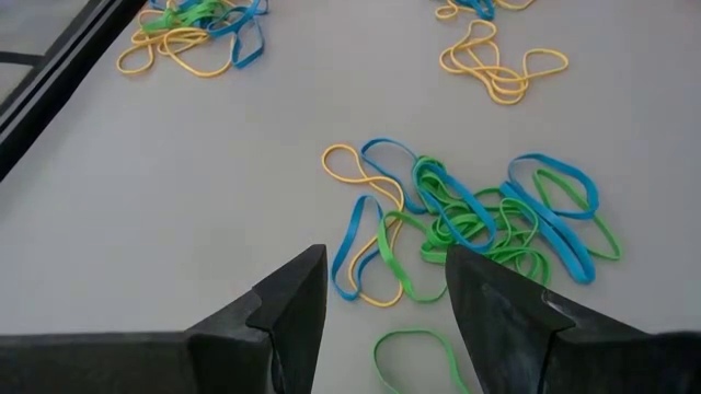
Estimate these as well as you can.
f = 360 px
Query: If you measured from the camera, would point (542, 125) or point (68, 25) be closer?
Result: point (542, 125)
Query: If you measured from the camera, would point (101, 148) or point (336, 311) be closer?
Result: point (336, 311)
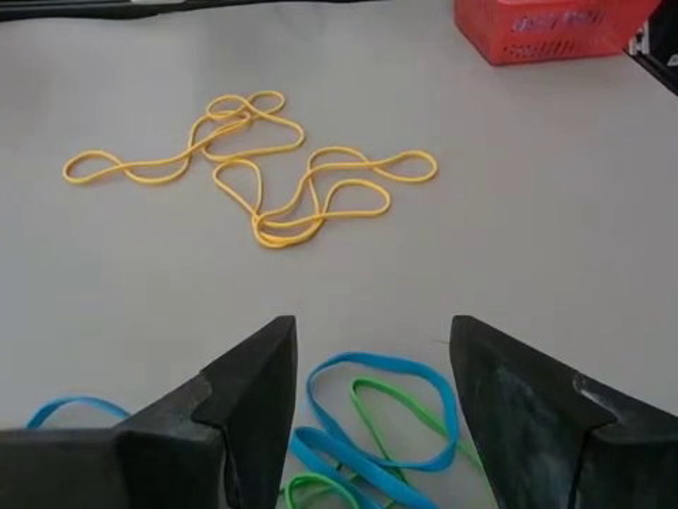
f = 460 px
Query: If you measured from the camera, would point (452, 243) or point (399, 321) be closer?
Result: point (399, 321)
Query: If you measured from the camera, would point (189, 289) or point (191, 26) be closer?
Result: point (189, 289)
